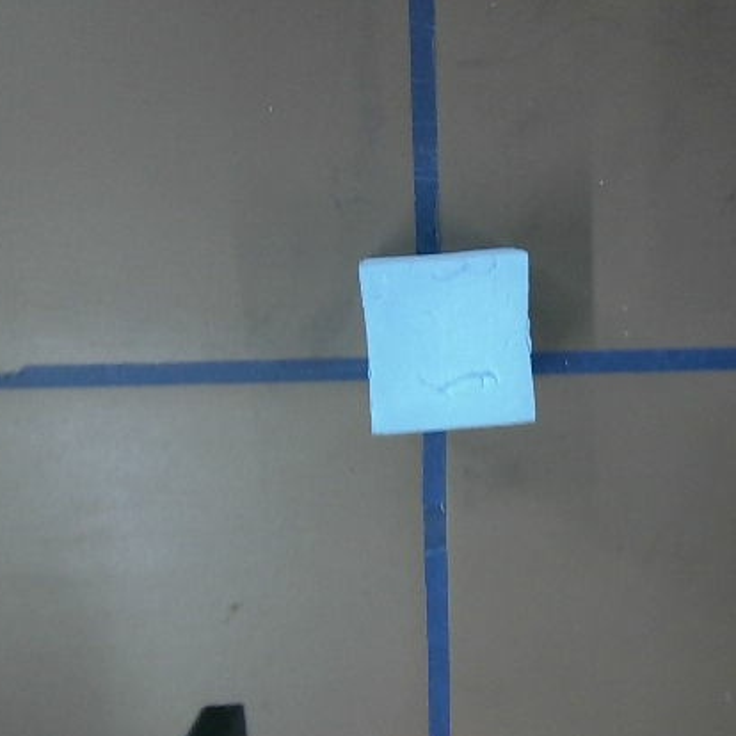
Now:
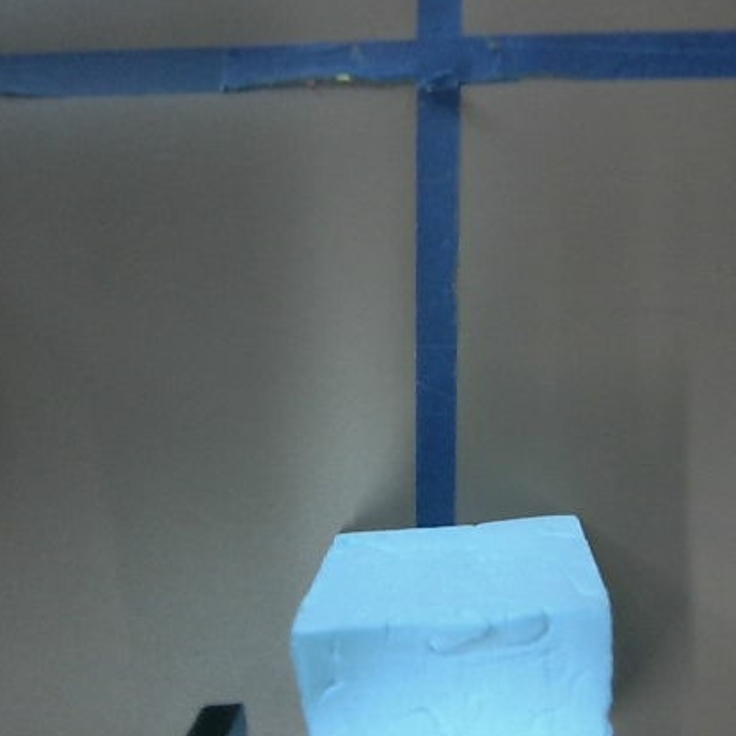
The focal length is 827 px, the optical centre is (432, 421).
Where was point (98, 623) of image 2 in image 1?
out of view
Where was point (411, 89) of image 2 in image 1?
out of view
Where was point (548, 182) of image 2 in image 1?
out of view
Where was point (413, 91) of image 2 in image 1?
out of view
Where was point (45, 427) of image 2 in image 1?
out of view
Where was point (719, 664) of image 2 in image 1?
out of view
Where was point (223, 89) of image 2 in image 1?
out of view
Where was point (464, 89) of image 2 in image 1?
out of view
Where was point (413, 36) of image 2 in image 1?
out of view
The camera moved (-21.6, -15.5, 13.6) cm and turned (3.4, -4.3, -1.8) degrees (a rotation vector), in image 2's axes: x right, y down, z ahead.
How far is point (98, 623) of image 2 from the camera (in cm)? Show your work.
Same point in image 1: out of view, so can't triangulate
Depth ≈ 22.0 cm
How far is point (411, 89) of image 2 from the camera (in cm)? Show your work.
Same point in image 1: out of view, so can't triangulate
Depth ≈ 18.8 cm
